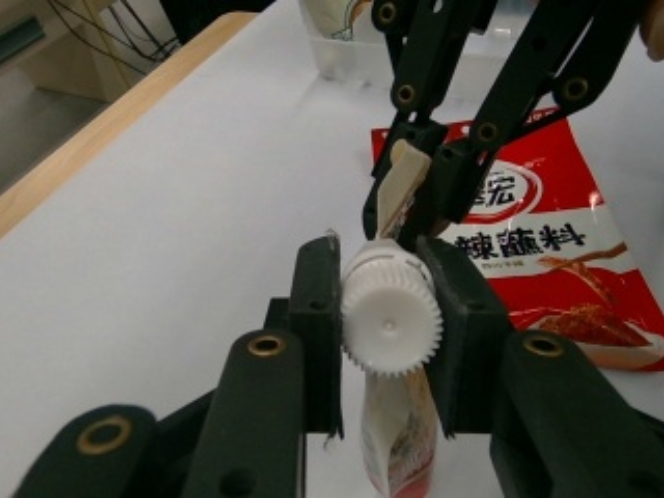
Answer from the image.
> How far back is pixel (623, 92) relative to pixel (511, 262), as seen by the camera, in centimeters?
10.9 cm
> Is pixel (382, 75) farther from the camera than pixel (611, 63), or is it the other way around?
pixel (382, 75)
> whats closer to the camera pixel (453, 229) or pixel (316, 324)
pixel (316, 324)
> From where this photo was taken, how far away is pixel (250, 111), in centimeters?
46.4 cm
